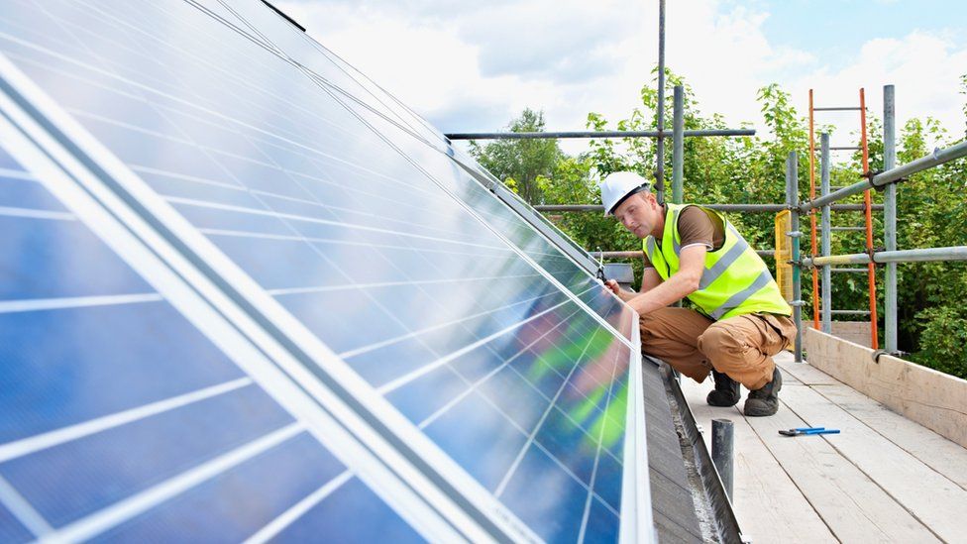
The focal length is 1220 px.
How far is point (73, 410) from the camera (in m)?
1.80
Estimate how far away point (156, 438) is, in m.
1.82
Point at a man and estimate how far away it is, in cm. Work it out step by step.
Position in the image: (712, 290)
Endpoints: (621, 171), (776, 409)
Span in pixels = √((776 - 621)² + (409 - 171)²) = 284 px
True span ≈ 107.9 cm
Distance = focal length · true span / span in pixels = 1220 · 107.9 / 284 = 463.5 cm
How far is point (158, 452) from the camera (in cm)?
181.1
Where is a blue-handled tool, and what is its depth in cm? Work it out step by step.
Position in the image: (807, 431)
Endpoints: (779, 432), (838, 430)
Span in pixels = √((838 - 779)² + (432 - 430)²) = 59 px
True span ≈ 20.2 cm
Distance = focal length · true span / span in pixels = 1220 · 20.2 / 59 = 417.7 cm
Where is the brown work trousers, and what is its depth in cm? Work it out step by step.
Position in the image: (716, 343)
Endpoints: (641, 337), (790, 343)
Span in pixels = √((790 - 641)² + (343 - 337)²) = 149 px
True span ≈ 56.4 cm
Distance = focal length · true span / span in pixels = 1220 · 56.4 / 149 = 461.8 cm
